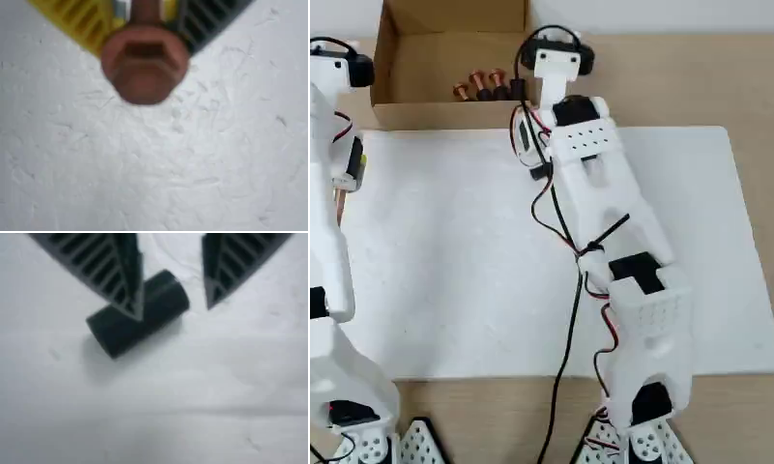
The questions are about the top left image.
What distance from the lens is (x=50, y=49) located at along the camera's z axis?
9.48 inches

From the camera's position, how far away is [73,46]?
0.237m

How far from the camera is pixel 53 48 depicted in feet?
0.788

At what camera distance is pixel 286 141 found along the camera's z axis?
229mm
